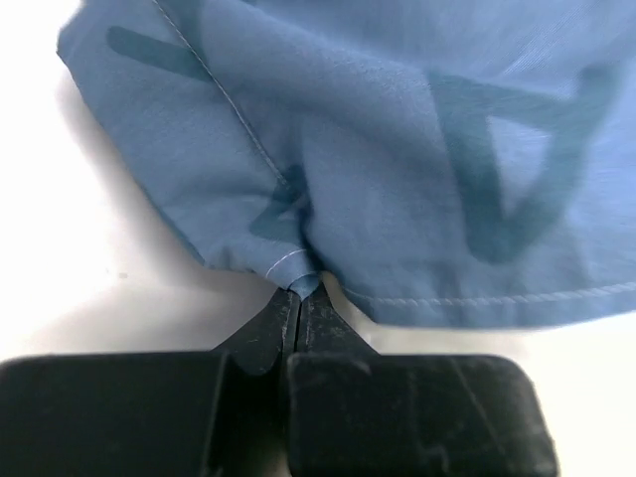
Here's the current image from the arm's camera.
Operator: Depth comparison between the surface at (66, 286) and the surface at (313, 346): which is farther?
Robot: That's the surface at (66, 286).
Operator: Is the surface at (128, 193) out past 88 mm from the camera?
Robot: yes
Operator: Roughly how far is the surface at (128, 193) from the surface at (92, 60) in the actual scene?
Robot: Looks like 59 mm.
